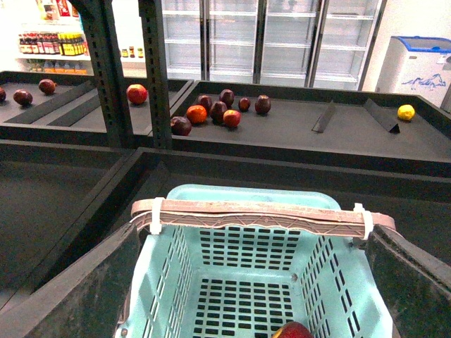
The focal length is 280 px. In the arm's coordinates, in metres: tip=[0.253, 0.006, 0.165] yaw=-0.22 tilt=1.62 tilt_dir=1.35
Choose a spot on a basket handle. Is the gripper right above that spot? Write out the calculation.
Basket handle: pixel (152, 213)
Where the gripper would land: below the image
Gap right in the image ≈ -0.077 m
Gap up in the image ≈ 0.149 m
Image right, in the arm's axes = (cos(yaw), sin(yaw)) = (cos(-0.22), sin(-0.22)) = (0.976, -0.218)
Image up, in the arm's axes = (-sin(yaw), cos(yaw)) = (0.218, 0.976)
Move = gap right · image right + gap up · image up = -0.077 · (0.976, -0.218) + 0.149 · (0.218, 0.976) = (-0.043, 0.162) m
Target = tip + move = (0.253, 0.006) + (-0.043, 0.162) = (0.210, 0.168) m
Length of the move = √((-0.043)² + 0.162²) = 0.168 m
Lined up (within 0.02 m)? 0.168 ≥ 0.02, so no
